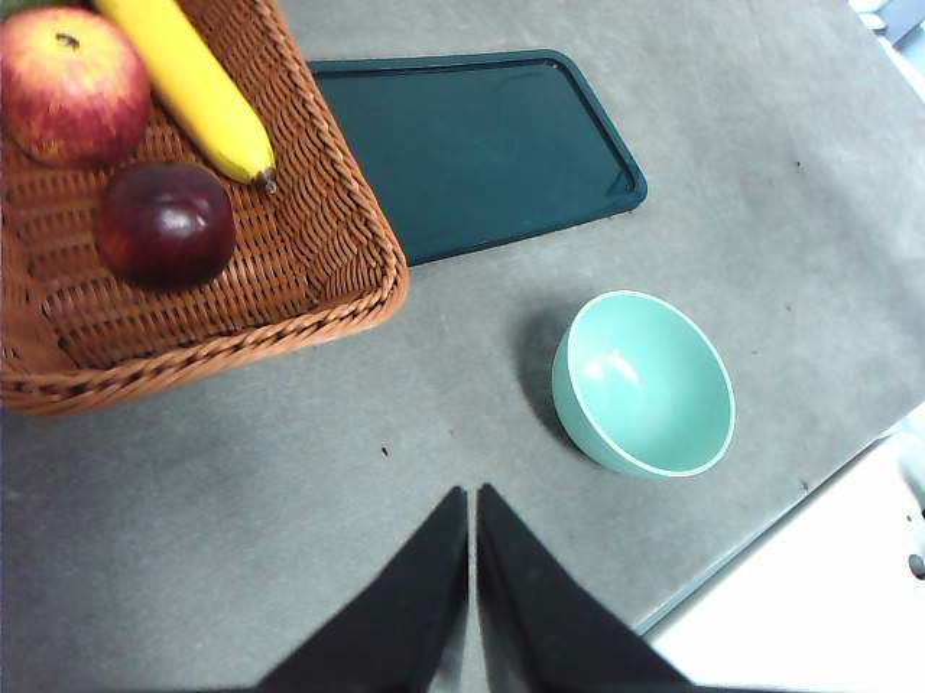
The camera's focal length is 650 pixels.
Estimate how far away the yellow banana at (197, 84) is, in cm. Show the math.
Physical size ≈ 3.7 cm
Opposite edges: (166, 107), (221, 67)
Size in pixels = √((221 − 166)² + (107 − 67)²) = 68 px
Distance = focal length × physical size ÷ size in pixels = 650 × 3.7 ÷ 68 = 35.4 cm
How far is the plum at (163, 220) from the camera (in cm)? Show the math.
Physical size ≈ 6.1 cm
Opposite edges: (159, 163), (170, 291)
Size in pixels = √((170 − 159)² + (291 − 163)²) = 128 px
Distance = focal length × physical size ÷ size in pixels = 650 × 6.1 ÷ 128 = 31.0 cm
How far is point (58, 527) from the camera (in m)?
0.290
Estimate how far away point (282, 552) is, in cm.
32.3
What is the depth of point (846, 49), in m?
0.850
